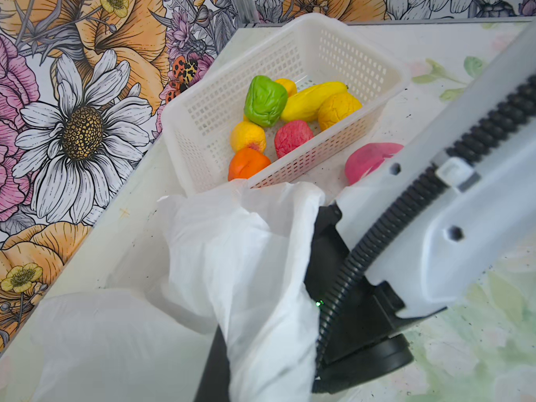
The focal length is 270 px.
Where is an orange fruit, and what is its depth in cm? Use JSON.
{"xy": [250, 161], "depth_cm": 42.0}
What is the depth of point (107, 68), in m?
0.54
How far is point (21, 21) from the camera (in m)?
0.42
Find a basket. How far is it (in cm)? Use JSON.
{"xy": [312, 53], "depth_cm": 52.9}
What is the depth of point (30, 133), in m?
0.47
